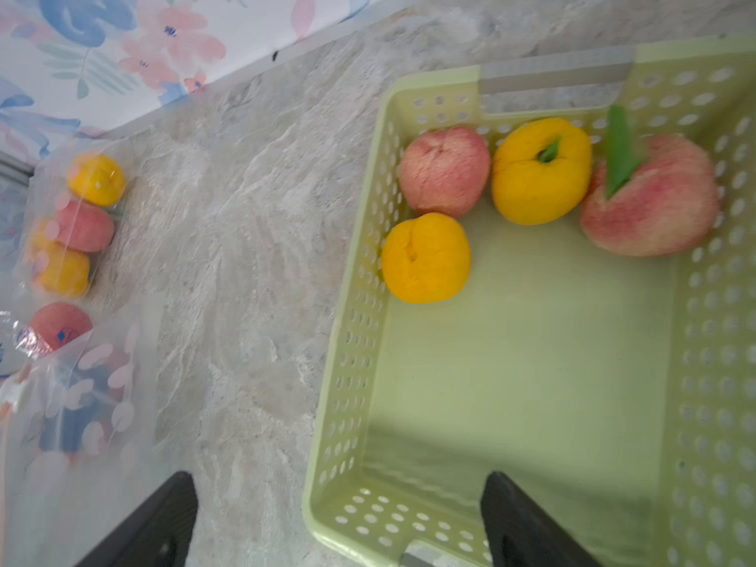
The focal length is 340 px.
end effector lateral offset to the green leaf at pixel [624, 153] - right 0.172 metres
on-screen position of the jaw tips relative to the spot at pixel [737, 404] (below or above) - below
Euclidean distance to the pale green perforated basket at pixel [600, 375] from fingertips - 0.233 metres
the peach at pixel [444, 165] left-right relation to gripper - right
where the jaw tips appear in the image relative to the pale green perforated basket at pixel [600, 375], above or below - below
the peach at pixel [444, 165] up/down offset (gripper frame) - up 0.059 metres
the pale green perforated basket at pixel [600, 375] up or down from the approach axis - down
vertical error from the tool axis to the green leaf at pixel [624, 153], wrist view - up 0.071 metres
